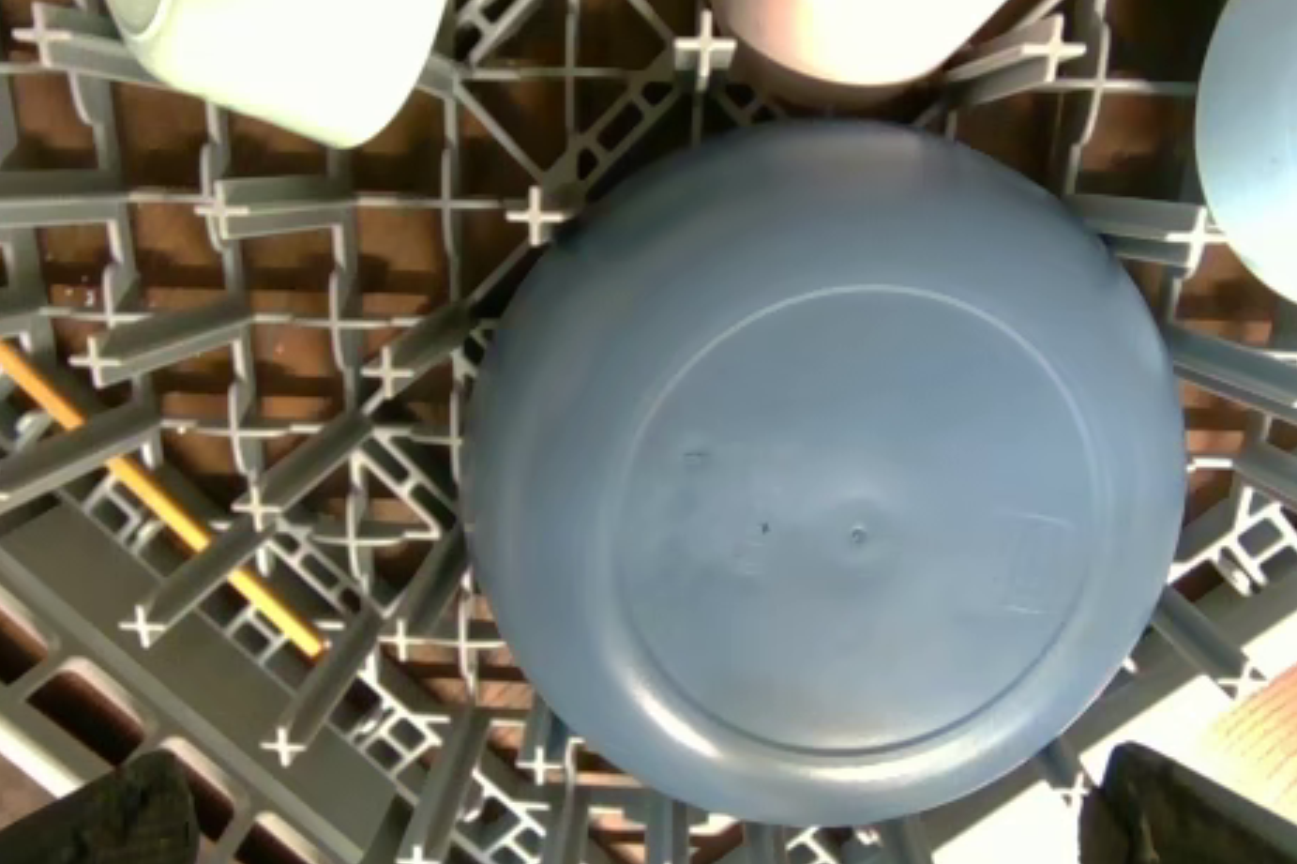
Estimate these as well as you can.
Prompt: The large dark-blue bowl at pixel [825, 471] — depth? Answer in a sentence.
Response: The z-distance from the camera to the large dark-blue bowl at pixel [825, 471] is 21.4 cm.

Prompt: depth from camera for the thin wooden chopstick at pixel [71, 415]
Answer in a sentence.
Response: The distance from the camera to the thin wooden chopstick at pixel [71, 415] is 31.1 cm.

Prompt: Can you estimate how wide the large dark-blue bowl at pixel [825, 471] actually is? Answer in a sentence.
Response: The true width of the large dark-blue bowl at pixel [825, 471] is 17.9 cm.

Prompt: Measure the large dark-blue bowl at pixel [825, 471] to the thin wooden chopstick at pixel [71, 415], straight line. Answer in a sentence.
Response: distance from the large dark-blue bowl at pixel [825, 471] to the thin wooden chopstick at pixel [71, 415] is roughly 25.6 cm

